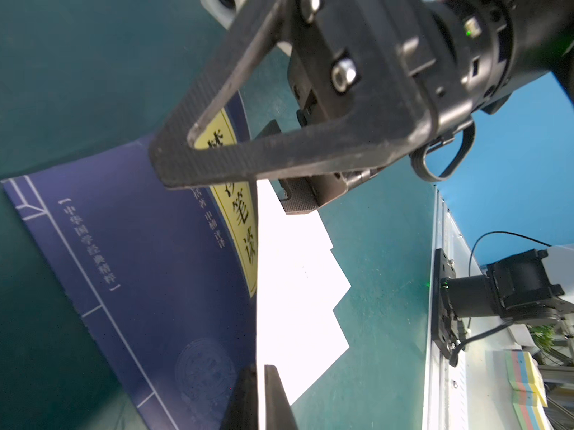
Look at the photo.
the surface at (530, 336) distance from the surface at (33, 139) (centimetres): 103.0
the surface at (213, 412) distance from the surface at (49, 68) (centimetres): 20.1
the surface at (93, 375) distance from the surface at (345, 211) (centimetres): 26.4
